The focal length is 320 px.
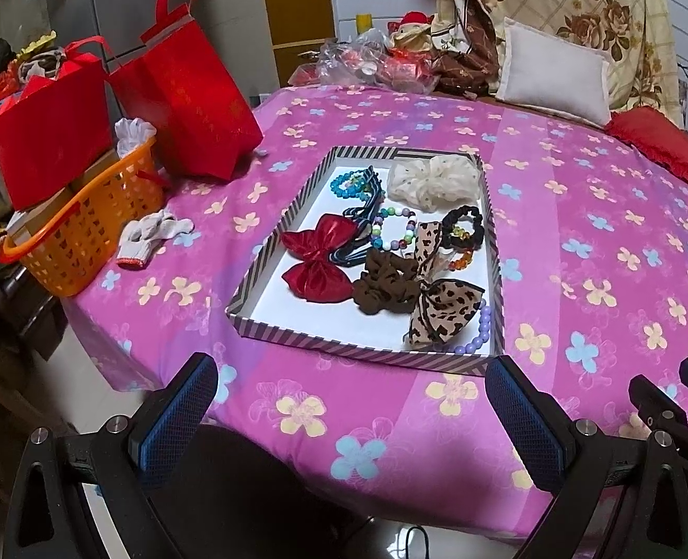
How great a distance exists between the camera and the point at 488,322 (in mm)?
254

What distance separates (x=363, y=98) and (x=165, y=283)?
69.6 cm

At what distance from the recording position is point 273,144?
587mm

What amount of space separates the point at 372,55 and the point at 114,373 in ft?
3.800

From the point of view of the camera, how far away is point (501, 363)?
0.102 metres

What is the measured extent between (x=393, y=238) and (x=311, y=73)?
3.031 ft

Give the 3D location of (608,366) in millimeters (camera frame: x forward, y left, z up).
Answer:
(209, -236, -81)

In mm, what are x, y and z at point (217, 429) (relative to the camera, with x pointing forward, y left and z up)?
(223, 101, -120)

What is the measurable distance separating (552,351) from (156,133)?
0.614m

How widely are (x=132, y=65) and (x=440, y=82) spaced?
899mm

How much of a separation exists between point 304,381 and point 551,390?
0.665ft

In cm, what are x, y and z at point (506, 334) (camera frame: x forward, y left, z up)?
(25.3, -14.2, -4.9)

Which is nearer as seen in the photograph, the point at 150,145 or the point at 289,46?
the point at 150,145

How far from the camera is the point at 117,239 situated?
1.334 feet

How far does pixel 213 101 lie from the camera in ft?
1.284

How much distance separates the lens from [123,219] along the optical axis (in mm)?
408

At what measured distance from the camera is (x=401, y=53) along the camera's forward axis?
87.5 centimetres

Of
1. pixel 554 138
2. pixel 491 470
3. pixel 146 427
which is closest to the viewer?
pixel 146 427

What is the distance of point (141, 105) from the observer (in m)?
0.377

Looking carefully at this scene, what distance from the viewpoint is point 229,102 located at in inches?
16.32

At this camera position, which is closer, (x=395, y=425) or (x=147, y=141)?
(x=395, y=425)

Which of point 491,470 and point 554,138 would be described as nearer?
point 491,470

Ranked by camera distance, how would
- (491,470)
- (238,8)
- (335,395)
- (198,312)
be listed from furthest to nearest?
(238,8), (198,312), (335,395), (491,470)
